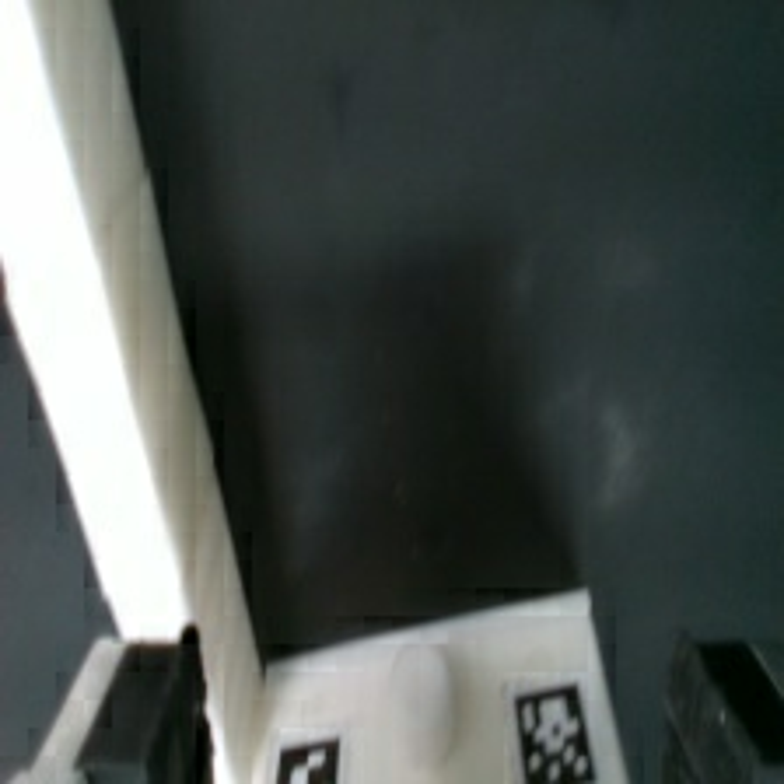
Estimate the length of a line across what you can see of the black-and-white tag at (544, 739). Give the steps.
Physical span: about 1.9 cm
Endpoints: (521, 743), (587, 732)
Span in the image = sqrt((587 - 521)^2 + (743 - 732)^2) = 67 px
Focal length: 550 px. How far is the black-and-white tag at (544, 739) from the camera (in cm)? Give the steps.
Distance from the camera = focal length * physical span / span in the image = 550 * 1.9 / 67 = 15.6 cm
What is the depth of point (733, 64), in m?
0.14
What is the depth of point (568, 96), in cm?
13.9
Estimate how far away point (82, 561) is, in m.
0.18
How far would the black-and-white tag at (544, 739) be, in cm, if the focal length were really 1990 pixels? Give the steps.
Distance from the camera = focal length * physical span / span in the image = 1990 * 1.9 / 67 = 56.4 cm
